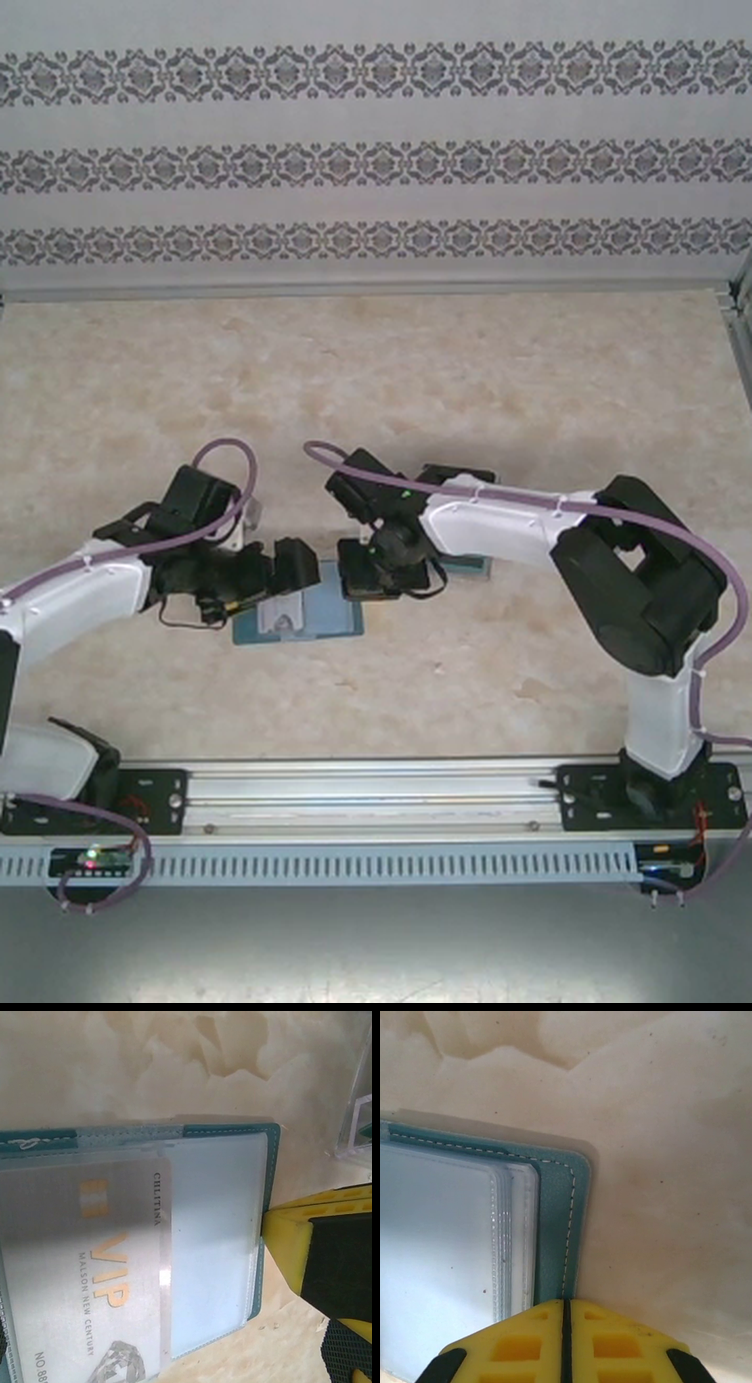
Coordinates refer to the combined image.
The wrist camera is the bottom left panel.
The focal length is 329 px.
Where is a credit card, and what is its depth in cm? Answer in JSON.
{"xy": [80, 1285], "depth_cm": 11.1}
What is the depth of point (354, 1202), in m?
0.137
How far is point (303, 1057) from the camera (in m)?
0.155
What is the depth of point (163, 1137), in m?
0.120
